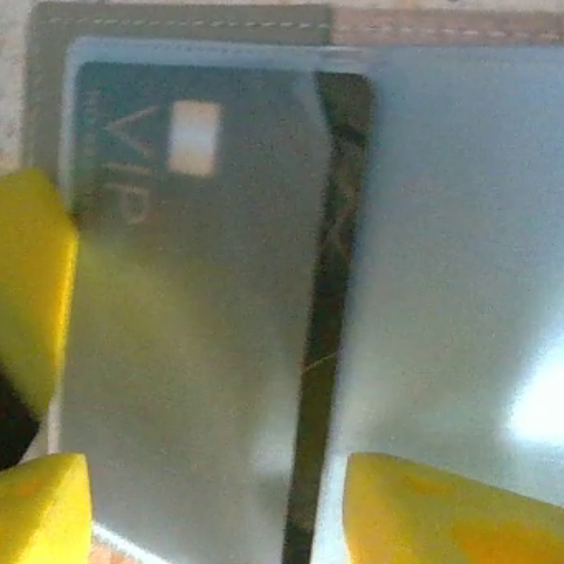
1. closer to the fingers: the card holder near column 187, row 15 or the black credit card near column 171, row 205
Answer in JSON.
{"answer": "black credit card"}
